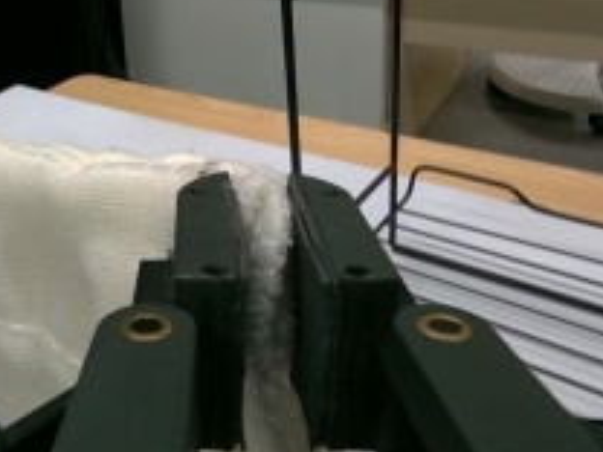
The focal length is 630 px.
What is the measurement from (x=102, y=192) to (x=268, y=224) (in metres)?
0.036

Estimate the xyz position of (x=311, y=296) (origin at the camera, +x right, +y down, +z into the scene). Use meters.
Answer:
(0.001, 0.009, 0.085)

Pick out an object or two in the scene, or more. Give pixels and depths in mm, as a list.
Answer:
- fabric [42, 259]: 131 mm

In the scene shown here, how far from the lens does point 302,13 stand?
1.588 metres

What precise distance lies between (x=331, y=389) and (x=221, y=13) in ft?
5.788

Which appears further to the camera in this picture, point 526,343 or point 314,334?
point 526,343

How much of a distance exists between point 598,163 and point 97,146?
144.8cm

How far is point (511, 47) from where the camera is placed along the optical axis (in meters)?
1.471

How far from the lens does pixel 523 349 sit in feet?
1.148

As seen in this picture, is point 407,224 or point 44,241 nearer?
point 44,241

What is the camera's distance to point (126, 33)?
1913mm

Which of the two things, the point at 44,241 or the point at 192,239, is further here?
the point at 44,241

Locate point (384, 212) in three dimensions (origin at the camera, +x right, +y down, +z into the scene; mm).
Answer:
(55, -10, 454)

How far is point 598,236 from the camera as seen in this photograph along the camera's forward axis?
42.7 centimetres

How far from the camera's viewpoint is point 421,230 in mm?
436

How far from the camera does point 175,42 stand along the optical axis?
1.846m

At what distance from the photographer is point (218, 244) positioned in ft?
0.263

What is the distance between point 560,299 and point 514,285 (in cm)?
2.5
